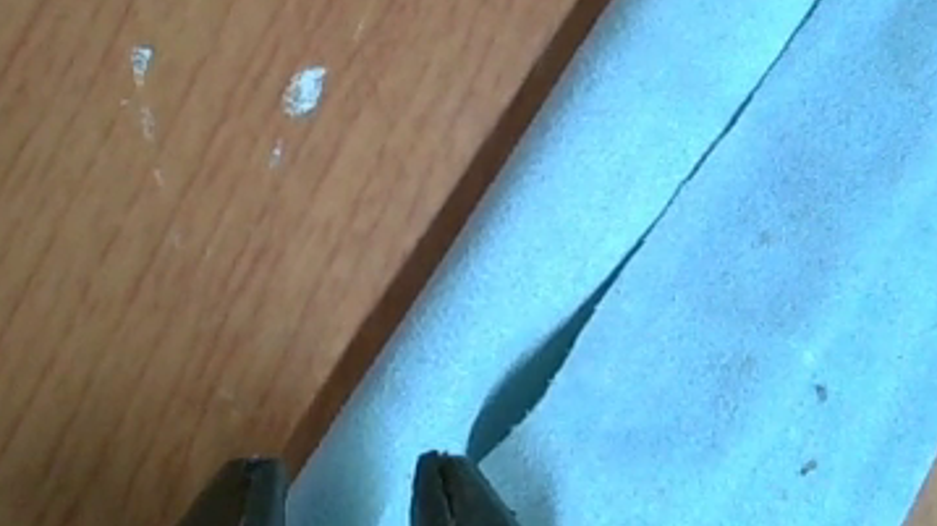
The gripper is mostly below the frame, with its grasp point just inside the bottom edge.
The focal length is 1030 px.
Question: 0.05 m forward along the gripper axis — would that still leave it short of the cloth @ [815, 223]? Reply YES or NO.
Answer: NO

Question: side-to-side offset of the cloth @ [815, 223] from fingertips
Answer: 0.056 m to the right

